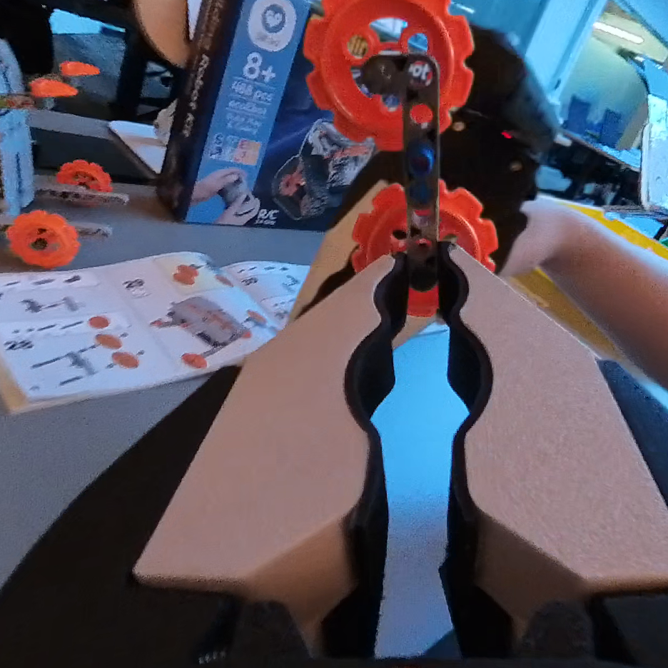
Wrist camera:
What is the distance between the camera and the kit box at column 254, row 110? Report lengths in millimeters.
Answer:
Close to 528mm.
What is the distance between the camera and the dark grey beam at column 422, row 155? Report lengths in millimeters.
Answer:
Close to 126mm.
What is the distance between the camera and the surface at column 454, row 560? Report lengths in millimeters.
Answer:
Close to 310mm.
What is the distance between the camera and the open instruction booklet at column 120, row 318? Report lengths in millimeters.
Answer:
Close to 401mm.
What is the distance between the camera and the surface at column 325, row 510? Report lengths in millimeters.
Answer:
Close to 74mm.
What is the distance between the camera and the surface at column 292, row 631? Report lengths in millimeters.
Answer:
Close to 62mm.
